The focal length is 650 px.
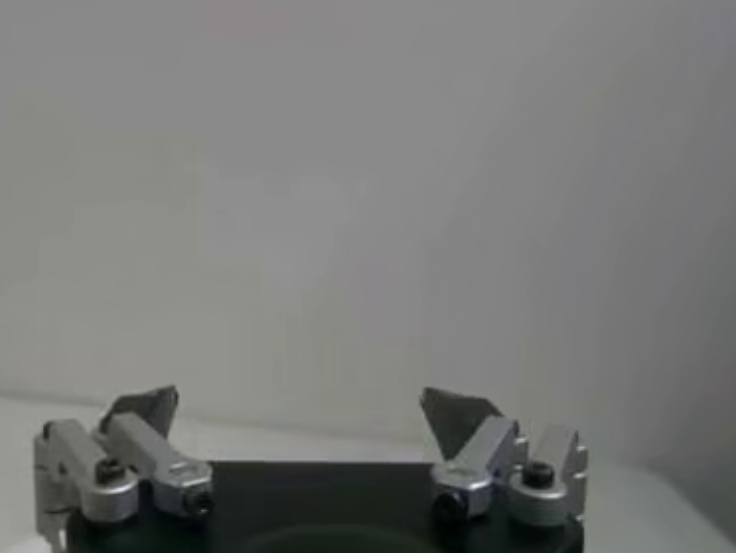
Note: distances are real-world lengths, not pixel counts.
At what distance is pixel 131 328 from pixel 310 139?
0.785 feet

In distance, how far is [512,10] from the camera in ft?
1.772

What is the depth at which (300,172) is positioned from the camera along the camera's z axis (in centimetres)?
55.9

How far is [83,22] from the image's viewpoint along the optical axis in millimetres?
541

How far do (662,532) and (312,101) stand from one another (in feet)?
1.360

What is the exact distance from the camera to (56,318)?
0.576 m

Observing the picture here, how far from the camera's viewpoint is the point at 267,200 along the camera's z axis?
56.2cm

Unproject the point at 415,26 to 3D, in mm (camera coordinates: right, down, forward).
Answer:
(38, -208, 541)

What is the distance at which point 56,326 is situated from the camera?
0.577 m

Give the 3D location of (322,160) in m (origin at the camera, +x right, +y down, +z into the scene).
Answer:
(-0.040, -0.100, 0.558)

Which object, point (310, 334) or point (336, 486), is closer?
point (336, 486)

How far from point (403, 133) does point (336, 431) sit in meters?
0.271

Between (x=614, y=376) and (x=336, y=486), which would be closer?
(x=336, y=486)

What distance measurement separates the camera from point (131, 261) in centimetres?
56.9

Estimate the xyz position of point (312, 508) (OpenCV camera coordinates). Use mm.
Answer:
(-13, 53, 150)

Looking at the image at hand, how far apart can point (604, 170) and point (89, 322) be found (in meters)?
0.472

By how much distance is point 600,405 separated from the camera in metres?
0.596

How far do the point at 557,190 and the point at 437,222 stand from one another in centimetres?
10.2

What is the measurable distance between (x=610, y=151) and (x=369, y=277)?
223mm

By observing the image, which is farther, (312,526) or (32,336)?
(32,336)

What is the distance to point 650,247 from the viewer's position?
57.5 cm
